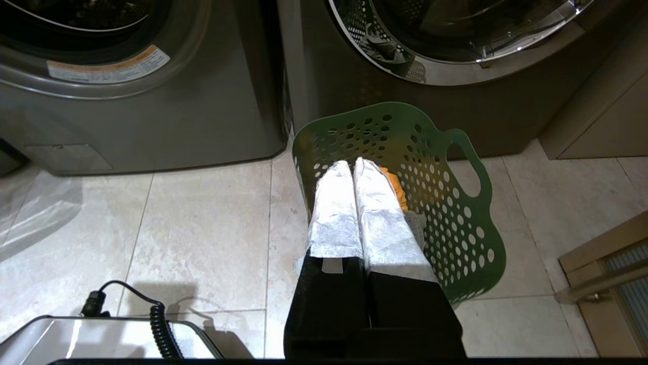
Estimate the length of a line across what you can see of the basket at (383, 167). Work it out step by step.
Physical size ≈ 38.9 cm
Edge pixels: (314, 121), (505, 250)
Size in the image = √((505 - 314)² + (250 - 121)²) = 230 px
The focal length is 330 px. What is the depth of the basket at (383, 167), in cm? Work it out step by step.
Distance = focal length · physical size / size in the image = 330 · 38.9 / 230 = 55.8 cm
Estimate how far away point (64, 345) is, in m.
0.49
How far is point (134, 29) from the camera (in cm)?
64.2
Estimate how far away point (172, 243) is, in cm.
81.2
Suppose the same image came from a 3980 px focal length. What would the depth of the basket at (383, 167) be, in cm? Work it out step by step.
Distance = focal length · physical size / size in the image = 3980 · 38.9 / 230 = 673.1 cm
